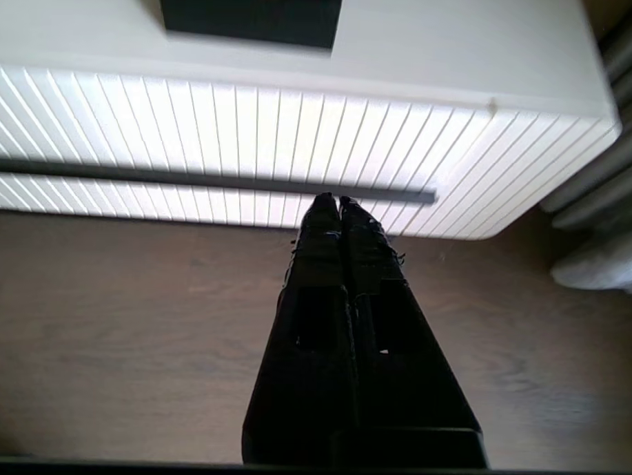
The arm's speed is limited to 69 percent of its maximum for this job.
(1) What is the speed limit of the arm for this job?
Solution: 69 percent of its maximum.
(2) Tell me which of the point at <73, 230> and the point at <76, 154> is more distant from the lens.
Solution: The point at <73, 230>.
(3) Range to the point at <5, 170>? No need to be exact.
Solution: 499 millimetres.
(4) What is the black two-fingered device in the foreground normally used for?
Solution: It is normally used for grasping and holding objects.
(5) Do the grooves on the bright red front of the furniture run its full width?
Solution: The front is white, not red.
(6) Compute the depth of the point at <191, 178> in camera coordinates. No need to be exact.
Solution: 528 millimetres.
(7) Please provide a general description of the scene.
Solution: A black gripper with its fingers together points toward a white piece of furniture with a grooved front and a long dark horizontal strip. A dark object rests on top of the furniture, and grey folded fabric hangs at the right. The floor is brown with a wood-like appearance.
